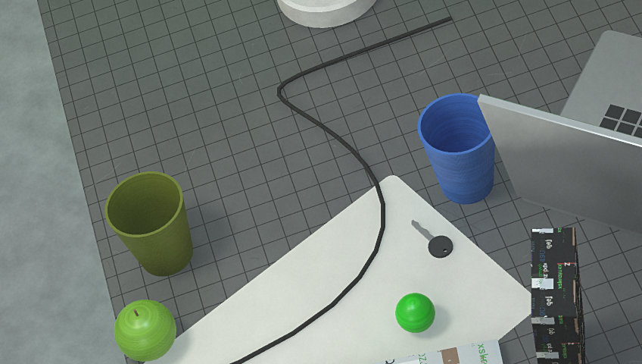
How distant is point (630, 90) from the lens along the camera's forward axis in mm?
1688

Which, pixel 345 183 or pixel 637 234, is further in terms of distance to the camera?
pixel 345 183

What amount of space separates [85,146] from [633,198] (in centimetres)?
64.2

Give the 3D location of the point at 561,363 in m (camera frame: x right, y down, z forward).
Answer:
(0.217, 0.164, 1.418)

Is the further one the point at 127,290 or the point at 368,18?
the point at 368,18

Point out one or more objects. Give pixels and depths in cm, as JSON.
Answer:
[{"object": "cup", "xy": [457, 134], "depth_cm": 165.1}]

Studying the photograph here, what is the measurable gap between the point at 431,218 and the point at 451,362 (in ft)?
0.60

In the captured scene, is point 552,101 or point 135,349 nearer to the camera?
point 135,349

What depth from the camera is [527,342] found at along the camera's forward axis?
1542mm

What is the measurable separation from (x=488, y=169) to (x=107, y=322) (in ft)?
4.01

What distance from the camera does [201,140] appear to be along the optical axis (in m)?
1.77

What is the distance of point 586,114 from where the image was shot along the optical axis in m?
1.68

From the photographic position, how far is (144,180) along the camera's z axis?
164.3 centimetres

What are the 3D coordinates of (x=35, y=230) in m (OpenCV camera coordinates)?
(-0.514, 0.087, 2.833)

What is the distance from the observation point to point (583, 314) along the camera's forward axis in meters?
1.52

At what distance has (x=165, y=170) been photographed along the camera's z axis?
1756mm

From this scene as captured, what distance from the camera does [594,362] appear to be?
151.5 centimetres

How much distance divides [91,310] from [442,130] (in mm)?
1217
